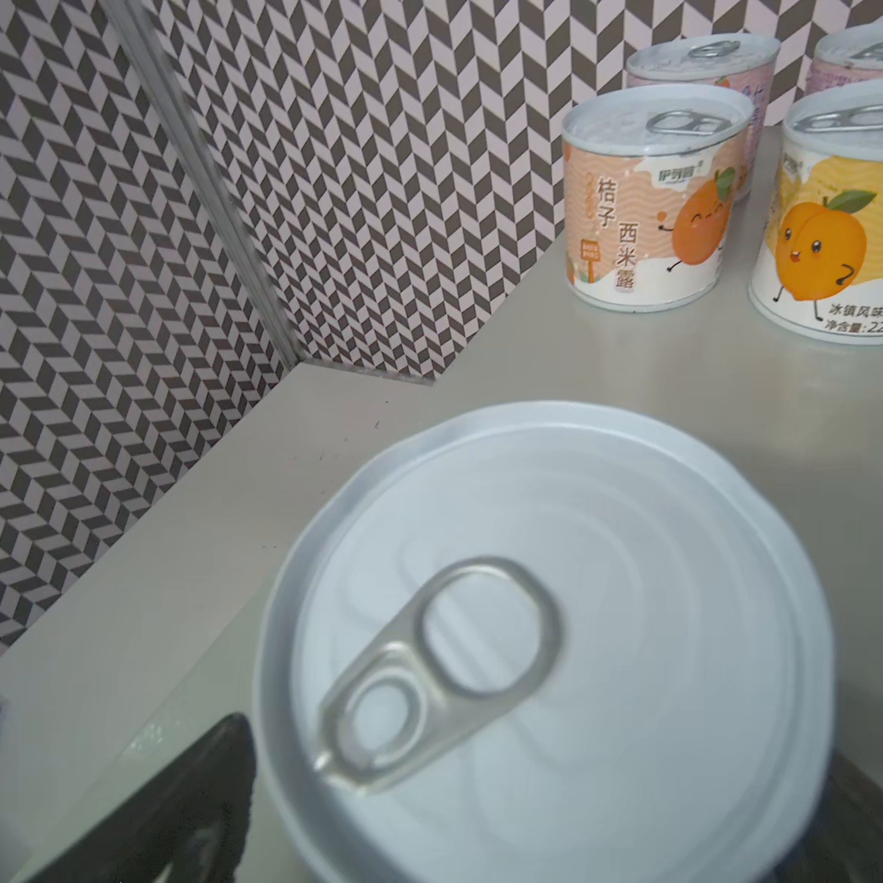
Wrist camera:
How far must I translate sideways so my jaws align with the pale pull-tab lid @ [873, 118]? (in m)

right: 0.126

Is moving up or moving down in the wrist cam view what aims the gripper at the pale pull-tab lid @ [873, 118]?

up

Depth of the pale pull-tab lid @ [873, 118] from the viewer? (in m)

0.163

